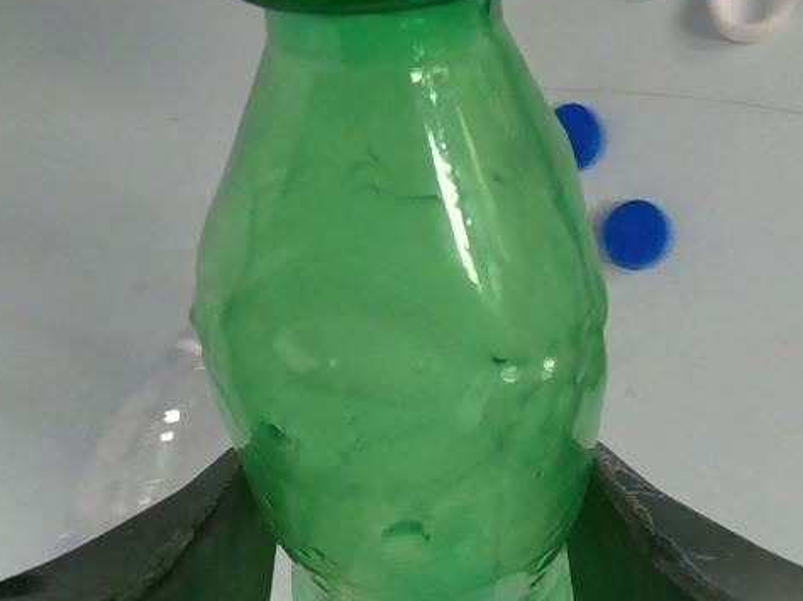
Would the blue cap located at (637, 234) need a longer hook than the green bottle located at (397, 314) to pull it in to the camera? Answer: yes
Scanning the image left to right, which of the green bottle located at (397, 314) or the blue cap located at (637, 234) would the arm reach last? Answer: the blue cap
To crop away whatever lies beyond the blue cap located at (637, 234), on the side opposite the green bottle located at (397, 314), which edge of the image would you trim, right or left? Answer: right
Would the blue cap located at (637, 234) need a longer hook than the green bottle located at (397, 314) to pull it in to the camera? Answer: yes
